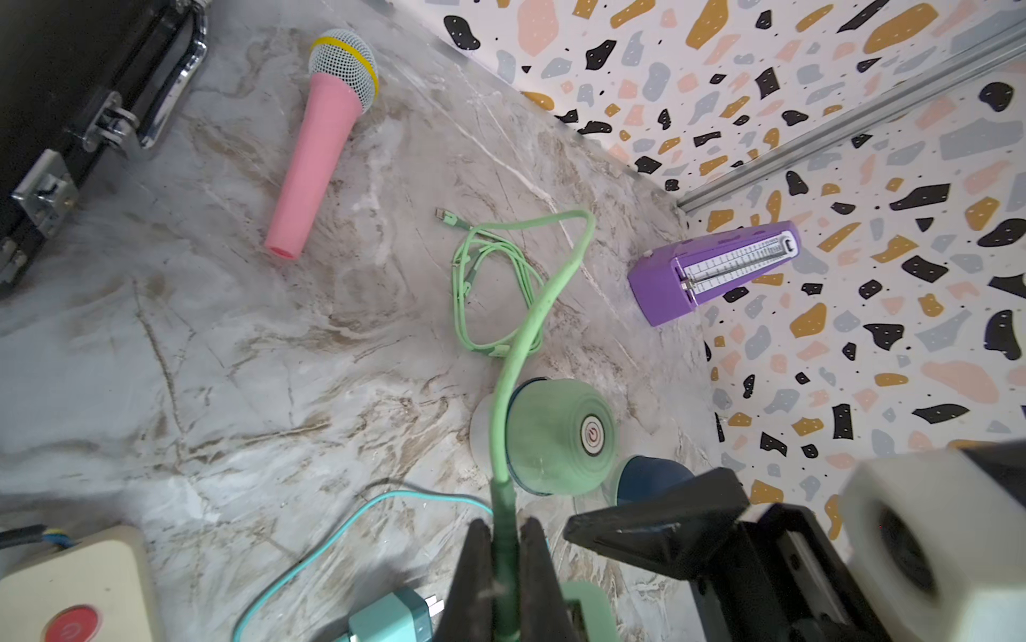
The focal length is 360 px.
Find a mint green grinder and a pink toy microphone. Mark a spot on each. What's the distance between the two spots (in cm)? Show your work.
Mint green grinder: at (561, 437), depth ≈ 25.2 cm
Pink toy microphone: at (322, 143), depth ≈ 26.2 cm
Difference across the image ≈ 26.2 cm
Depth difference = 26.2 - 25.2 = 1.0 cm
Distance = √(difference across the image² + depth difference²) = √(26.2² + 1.0²) = 26.2 cm
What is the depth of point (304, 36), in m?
0.30
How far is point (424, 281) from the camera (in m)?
0.33
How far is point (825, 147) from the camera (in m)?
0.61
